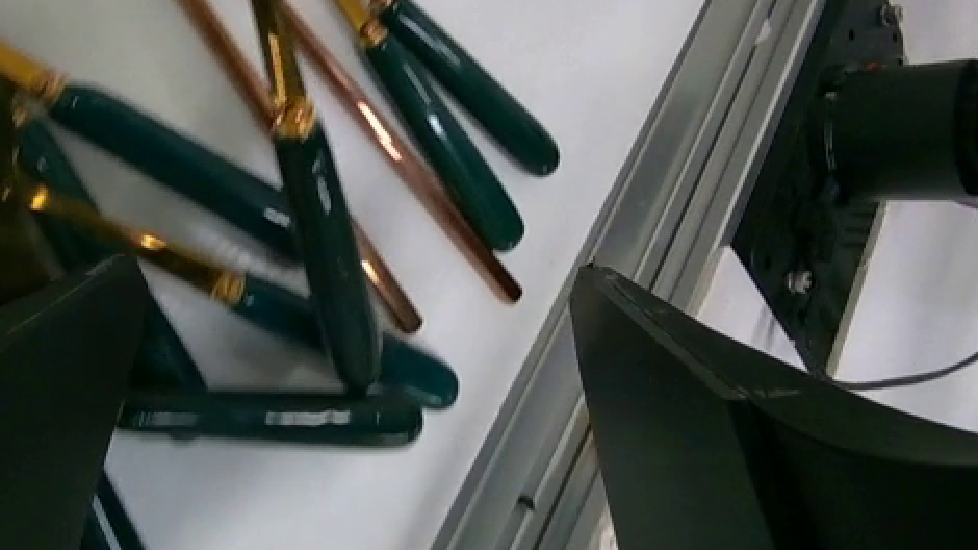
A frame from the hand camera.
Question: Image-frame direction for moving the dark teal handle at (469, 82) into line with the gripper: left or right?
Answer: left

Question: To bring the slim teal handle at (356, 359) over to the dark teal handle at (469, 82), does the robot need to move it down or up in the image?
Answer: up

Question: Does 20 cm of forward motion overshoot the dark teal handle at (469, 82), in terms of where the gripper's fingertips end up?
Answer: yes

